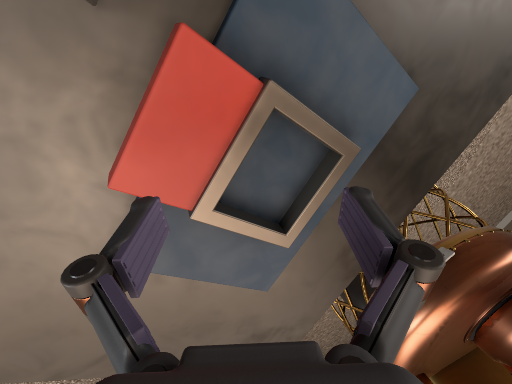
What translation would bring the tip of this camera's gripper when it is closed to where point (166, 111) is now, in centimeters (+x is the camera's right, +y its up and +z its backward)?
(-5.8, 6.3, -2.8)

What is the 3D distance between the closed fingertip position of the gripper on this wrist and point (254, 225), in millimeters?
105

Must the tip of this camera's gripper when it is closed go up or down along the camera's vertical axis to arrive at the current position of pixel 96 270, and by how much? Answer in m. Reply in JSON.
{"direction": "down", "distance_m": 0.019}

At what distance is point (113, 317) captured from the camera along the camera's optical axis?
7.4cm

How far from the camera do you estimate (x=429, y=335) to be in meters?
0.374

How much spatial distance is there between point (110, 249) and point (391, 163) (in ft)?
1.075

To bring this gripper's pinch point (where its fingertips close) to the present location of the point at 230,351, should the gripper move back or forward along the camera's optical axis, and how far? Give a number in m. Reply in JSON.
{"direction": "back", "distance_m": 0.080}

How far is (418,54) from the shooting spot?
10.02 inches

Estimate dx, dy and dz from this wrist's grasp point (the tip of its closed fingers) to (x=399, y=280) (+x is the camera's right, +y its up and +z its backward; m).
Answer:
(0.049, -0.019, 0.056)

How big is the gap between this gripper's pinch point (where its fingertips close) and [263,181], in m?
0.111

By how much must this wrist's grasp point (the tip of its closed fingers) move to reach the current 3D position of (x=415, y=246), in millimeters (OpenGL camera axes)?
(60, -10, 46)

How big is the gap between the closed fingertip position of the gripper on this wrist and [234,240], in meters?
0.141

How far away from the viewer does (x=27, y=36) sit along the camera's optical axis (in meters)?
0.151

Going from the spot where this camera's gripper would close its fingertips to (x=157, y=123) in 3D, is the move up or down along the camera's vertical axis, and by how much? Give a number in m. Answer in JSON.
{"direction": "up", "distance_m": 0.056}

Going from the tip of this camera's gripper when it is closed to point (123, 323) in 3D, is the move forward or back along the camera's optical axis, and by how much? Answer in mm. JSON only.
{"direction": "back", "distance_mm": 64}

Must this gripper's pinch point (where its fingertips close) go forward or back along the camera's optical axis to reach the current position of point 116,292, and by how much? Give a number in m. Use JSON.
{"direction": "back", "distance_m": 0.055}

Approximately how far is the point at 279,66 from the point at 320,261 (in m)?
0.277

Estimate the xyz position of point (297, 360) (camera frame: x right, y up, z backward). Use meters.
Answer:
(0.009, -0.037, -0.053)

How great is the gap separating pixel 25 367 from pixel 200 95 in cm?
35.3

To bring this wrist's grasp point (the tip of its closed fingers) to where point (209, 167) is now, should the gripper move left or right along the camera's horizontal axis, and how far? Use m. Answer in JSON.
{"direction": "left", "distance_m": 0.036}
